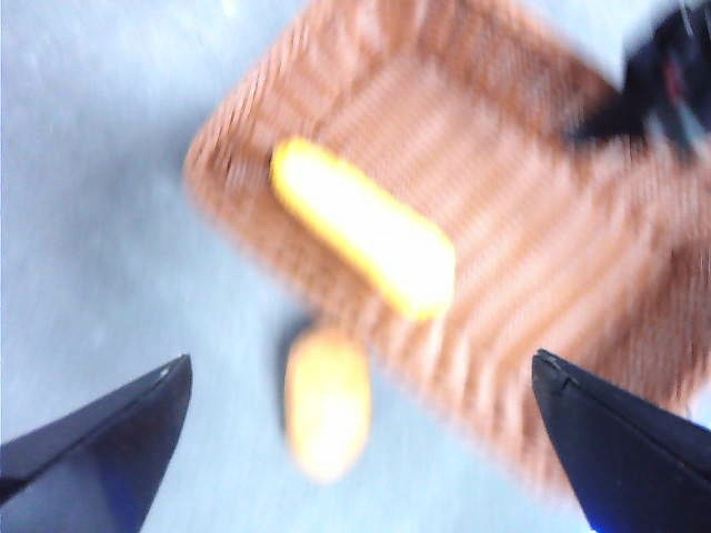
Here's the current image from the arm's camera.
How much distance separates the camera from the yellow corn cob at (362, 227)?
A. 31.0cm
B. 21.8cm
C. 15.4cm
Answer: A
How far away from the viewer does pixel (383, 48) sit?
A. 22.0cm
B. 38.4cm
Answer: B
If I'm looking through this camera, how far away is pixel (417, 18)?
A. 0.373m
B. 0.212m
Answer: A
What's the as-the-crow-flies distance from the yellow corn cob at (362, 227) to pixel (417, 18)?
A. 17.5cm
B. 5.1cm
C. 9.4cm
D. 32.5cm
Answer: A
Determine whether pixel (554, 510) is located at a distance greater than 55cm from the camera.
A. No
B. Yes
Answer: A
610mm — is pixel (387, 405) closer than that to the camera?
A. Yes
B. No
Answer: A
